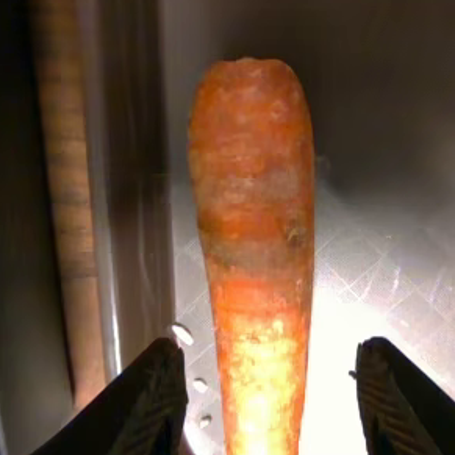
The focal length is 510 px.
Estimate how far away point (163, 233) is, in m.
0.131
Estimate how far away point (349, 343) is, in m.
0.135
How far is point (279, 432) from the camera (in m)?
0.117
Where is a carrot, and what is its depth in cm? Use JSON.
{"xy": [249, 128], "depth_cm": 9.9}
